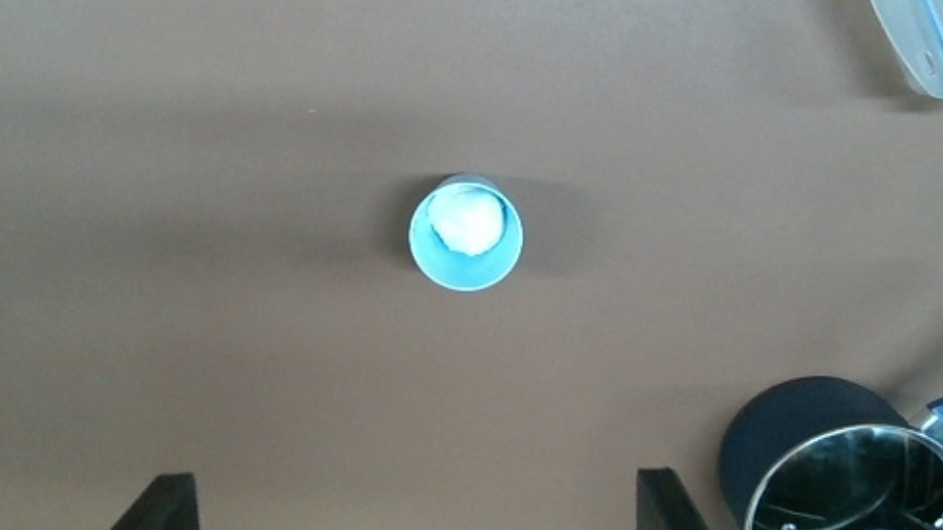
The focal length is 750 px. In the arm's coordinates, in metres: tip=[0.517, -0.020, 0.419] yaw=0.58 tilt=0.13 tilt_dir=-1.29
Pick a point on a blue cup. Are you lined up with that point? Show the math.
Blue cup: pixel (461, 272)
Going straight down, the gripper lands at: (470, 156)
Gap right in the picture ~ -0.005 m
Gap up in the picture ~ -0.075 m
Picture right, in the arm's axes = (cos(yaw), sin(yaw)) = (cos(0.58), sin(0.58)) = (0.836, 0.548)
Picture up, in the arm's axes = (-sin(yaw), cos(yaw)) = (-0.548, 0.836)
Move = gap right * picture right + gap up * picture up = -0.005 * (0.836, 0.548) + (-0.075) * (-0.548, 0.836) = (0.037, -0.065) m
New position = tip + move = (0.517, -0.020) + (0.037, -0.065) = (0.554, -0.085) m
Length of the move = sqrt(0.037**2 + (-0.065)**2) = 0.075 m
Lined up (within 0.02 m)? 0.075 >= 0.02, so no
